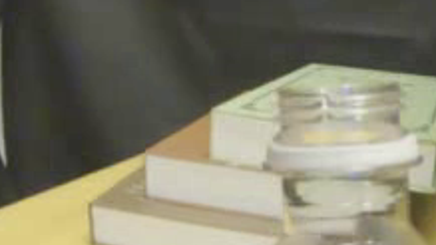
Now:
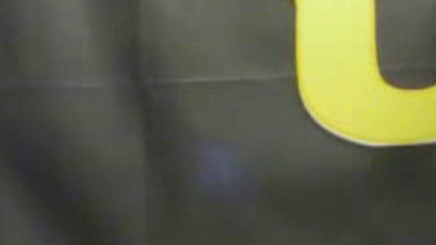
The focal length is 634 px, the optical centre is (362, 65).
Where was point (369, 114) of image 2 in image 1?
out of view
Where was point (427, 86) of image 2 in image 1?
out of view
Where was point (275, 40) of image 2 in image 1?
out of view
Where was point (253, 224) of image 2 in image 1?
out of view
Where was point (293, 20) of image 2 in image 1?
out of view
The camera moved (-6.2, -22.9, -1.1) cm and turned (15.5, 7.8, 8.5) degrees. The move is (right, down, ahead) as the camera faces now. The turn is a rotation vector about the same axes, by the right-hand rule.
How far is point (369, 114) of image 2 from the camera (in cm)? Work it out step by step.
In image 1: out of view, so can't triangulate
Depth by eye ≈ 87.2 cm
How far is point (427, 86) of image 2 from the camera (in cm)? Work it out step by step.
In image 1: out of view, so can't triangulate
Depth by eye ≈ 87.4 cm
